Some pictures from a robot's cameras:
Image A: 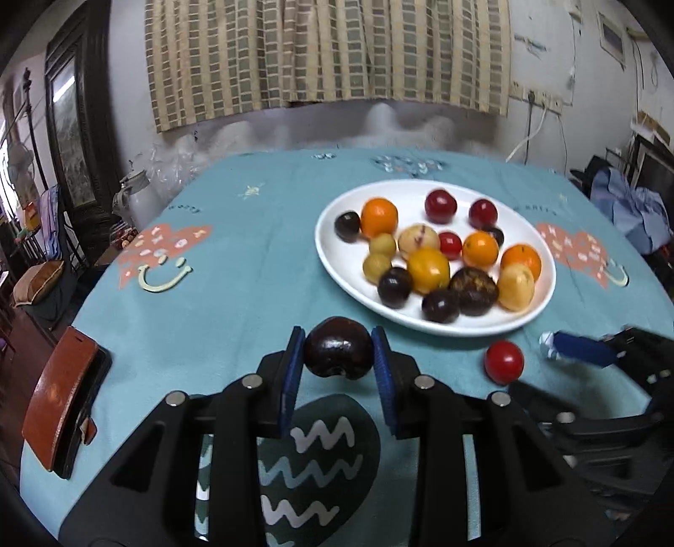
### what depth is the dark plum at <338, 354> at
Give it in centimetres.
10.7 cm

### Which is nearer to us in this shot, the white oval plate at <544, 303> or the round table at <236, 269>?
The white oval plate

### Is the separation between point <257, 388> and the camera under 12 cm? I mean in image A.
Yes

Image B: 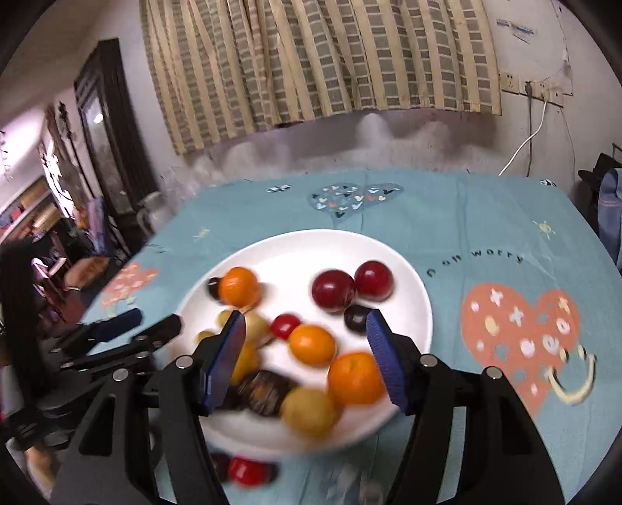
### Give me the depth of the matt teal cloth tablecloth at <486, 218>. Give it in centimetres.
27.2 cm

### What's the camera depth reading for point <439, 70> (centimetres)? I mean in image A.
69.3 cm

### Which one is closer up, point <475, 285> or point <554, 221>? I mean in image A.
Point <475, 285>

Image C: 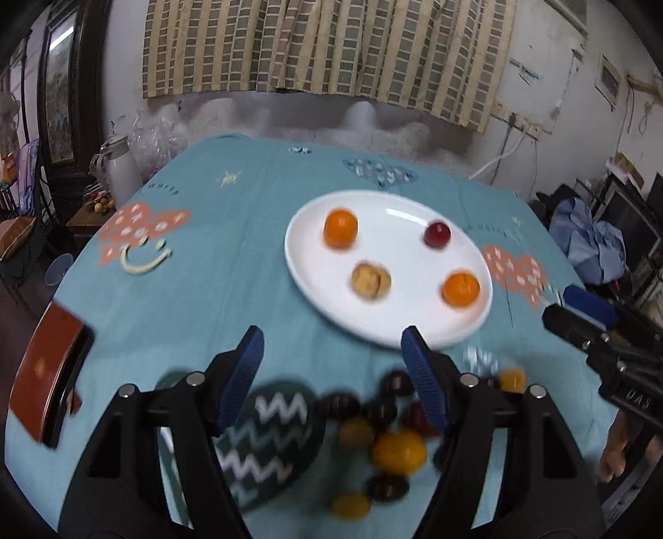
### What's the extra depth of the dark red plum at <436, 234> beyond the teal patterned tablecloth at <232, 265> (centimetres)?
5.6 cm

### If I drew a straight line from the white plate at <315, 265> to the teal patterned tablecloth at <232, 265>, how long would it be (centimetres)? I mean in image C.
9.4 cm

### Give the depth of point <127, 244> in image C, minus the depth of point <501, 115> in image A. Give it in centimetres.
-43.0 cm

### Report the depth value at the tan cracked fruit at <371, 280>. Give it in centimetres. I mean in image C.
24.6 cm

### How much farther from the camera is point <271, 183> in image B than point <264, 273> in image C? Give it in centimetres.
28.2 cm

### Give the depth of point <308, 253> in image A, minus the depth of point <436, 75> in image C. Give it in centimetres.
-42.8 cm

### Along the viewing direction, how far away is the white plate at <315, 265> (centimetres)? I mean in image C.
28.7 cm

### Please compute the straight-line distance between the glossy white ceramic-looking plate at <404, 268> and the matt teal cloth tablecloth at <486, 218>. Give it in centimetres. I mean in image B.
18.6 cm

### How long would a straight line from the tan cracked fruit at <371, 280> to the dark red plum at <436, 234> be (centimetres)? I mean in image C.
14.4 cm

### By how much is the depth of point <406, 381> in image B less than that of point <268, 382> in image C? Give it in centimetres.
12.1 cm

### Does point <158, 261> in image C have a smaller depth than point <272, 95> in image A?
Yes

